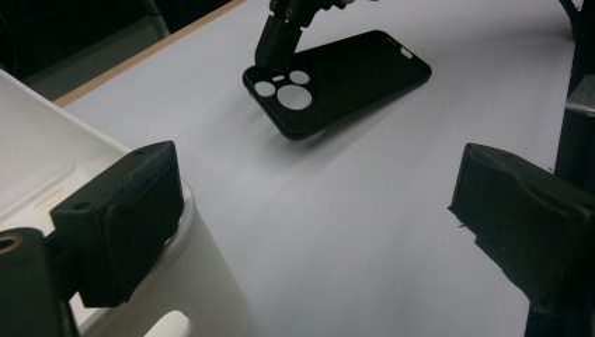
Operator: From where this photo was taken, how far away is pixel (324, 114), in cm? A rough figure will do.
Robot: 24cm
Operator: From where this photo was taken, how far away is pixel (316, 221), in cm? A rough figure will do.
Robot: 20cm
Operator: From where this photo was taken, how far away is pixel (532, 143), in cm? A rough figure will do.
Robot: 21cm
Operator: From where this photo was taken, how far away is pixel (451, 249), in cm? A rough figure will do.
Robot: 17cm
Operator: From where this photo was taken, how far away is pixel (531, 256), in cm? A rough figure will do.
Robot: 7cm
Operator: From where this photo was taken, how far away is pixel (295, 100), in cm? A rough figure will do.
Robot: 25cm
